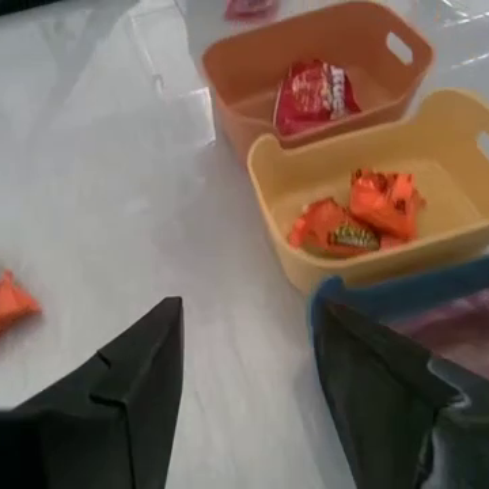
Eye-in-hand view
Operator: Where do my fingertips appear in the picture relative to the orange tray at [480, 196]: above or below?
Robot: In the picture, the fingertips are below the orange tray at [480, 196].
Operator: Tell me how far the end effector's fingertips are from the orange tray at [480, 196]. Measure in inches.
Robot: Estimated at 9.6 inches.
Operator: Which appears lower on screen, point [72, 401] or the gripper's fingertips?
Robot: Point [72, 401] is lower in the frame.
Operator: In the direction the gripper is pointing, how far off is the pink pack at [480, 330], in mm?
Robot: Still 113 millimetres.
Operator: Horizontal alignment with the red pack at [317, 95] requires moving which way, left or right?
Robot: The red pack at [317, 95]? right.
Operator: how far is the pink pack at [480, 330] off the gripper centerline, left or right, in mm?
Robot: It comes to 134 millimetres to the right.
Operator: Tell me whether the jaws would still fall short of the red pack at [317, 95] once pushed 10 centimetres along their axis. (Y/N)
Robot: Y
